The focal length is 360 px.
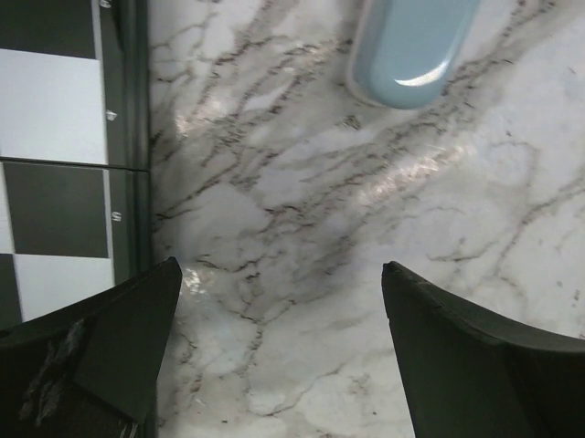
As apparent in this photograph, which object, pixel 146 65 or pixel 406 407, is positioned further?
pixel 406 407

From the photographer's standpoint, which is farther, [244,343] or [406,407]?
[406,407]

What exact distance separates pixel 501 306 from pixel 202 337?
0.16 metres

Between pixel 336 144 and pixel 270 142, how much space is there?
0.03 meters

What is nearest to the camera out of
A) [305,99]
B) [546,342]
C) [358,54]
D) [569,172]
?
[546,342]

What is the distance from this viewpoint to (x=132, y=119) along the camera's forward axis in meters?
0.13

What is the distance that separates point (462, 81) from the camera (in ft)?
0.50

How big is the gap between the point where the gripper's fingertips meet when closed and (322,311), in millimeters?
46

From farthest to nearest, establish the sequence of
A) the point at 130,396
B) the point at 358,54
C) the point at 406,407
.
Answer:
the point at 406,407 → the point at 358,54 → the point at 130,396

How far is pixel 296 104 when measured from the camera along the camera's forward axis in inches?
5.88

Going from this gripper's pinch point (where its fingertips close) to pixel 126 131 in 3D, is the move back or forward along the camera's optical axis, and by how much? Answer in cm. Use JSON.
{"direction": "back", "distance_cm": 2.2}

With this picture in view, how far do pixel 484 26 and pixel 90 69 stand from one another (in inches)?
6.02

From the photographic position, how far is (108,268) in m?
0.14

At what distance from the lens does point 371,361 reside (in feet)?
0.64

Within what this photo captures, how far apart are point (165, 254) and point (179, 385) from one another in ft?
0.25

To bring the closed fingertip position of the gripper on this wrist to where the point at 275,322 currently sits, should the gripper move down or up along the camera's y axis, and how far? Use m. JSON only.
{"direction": "down", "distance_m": 0.031}

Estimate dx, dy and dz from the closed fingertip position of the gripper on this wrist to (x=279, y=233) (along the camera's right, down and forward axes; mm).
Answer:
(-1, -14, 17)

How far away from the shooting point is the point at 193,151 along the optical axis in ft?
0.50

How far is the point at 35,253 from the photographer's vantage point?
13.7 cm

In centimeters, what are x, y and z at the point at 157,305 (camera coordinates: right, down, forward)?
(-4.8, 2.9, 12.6)

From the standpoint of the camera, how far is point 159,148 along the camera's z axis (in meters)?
0.15

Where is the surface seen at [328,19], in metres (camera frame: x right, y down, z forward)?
(0.013, -0.081, 0.141)

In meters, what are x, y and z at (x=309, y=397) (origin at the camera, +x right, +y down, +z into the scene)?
(0.008, 0.096, 0.197)

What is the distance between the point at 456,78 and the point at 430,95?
47 mm

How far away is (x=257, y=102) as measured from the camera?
14.8cm

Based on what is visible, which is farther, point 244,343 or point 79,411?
point 244,343

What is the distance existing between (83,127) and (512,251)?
0.653ft
